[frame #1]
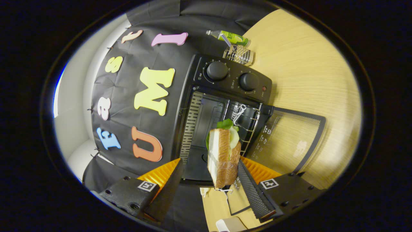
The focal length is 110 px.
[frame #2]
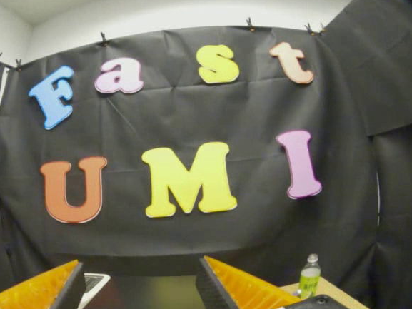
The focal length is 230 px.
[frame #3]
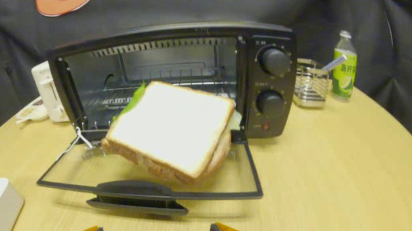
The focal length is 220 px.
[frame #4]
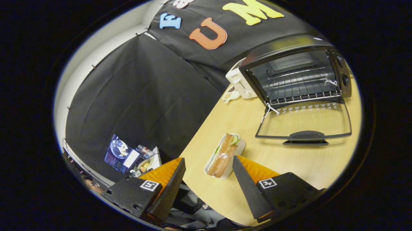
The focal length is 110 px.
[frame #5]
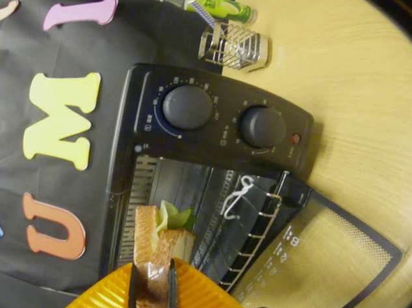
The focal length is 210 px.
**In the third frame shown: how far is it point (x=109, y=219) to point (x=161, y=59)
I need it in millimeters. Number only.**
378

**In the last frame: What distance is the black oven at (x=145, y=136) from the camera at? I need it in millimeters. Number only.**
137

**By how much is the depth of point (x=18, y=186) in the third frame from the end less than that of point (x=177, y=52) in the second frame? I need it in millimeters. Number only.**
906

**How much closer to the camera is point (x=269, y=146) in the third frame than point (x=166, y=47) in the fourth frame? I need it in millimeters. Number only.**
438

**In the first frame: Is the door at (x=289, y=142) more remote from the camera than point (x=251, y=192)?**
yes

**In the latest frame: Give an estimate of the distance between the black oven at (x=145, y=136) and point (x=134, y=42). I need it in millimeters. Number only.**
604

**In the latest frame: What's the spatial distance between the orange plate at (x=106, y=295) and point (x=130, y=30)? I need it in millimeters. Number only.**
747

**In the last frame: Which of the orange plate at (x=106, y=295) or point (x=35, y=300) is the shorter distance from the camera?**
orange plate at (x=106, y=295)

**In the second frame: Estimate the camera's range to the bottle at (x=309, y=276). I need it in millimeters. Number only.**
520

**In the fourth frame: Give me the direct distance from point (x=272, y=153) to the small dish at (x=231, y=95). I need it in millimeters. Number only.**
441

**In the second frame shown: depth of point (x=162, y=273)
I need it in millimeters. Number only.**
754

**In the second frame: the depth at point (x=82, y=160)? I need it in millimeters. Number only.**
895

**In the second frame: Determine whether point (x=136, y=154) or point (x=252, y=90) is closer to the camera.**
point (x=136, y=154)

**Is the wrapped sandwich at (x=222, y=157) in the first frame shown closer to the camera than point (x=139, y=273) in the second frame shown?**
yes

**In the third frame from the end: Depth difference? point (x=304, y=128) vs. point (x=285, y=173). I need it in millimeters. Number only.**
95

